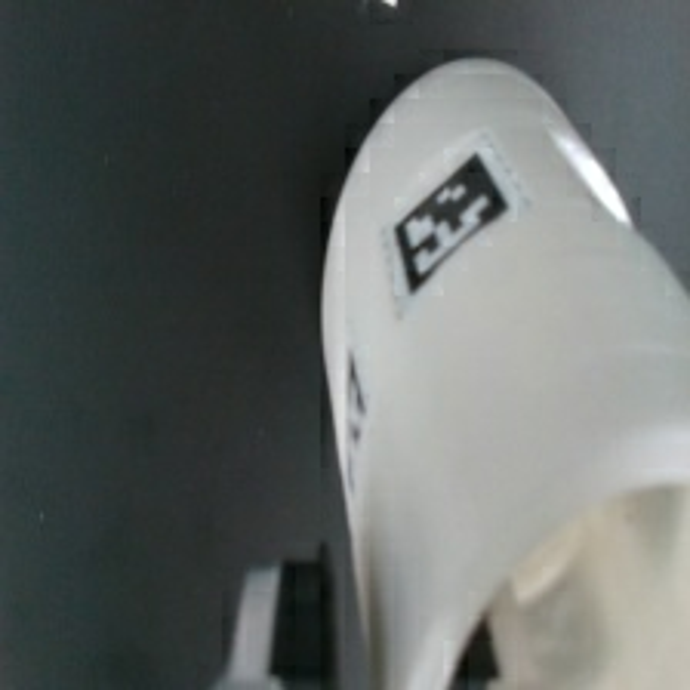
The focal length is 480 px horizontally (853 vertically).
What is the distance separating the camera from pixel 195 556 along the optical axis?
0.179 meters

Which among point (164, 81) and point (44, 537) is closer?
point (164, 81)

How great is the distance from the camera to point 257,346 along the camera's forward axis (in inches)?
6.39

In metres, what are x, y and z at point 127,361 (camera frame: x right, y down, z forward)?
(-0.074, 0.004, 0.163)

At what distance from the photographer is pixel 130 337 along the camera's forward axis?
0.161m

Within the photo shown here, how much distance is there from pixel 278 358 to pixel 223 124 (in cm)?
4.6

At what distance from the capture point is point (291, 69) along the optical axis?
0.144m

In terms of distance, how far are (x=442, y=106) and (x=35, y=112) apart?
0.401ft

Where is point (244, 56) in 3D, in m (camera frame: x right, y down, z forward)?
(-0.031, -0.047, 0.143)

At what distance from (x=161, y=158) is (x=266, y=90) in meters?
0.034

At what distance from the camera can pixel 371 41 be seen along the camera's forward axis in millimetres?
143

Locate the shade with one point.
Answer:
(494, 371)

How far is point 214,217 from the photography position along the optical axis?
0.153 meters

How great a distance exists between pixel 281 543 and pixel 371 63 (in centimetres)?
10.0

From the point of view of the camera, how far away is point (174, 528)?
6.94 inches

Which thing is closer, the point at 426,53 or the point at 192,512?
the point at 426,53

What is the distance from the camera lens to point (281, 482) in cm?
17.3
